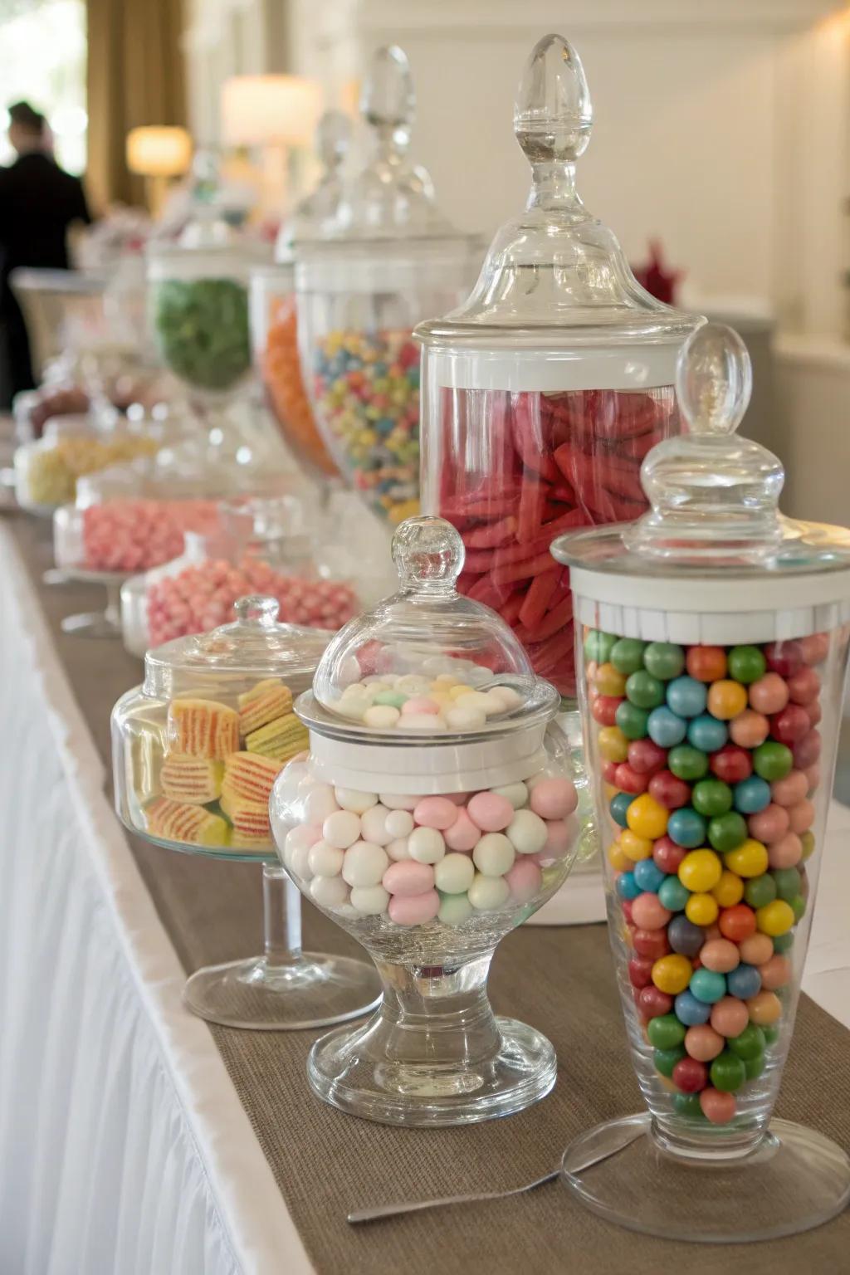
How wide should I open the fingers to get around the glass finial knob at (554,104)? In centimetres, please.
3.7 cm
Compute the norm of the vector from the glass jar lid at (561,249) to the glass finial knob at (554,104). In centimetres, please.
7.3 cm
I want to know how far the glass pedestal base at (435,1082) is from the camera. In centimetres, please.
106.6 cm
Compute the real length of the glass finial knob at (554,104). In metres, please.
0.062 m
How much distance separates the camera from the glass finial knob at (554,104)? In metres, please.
1.188 m
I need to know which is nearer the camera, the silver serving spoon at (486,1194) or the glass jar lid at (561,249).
the silver serving spoon
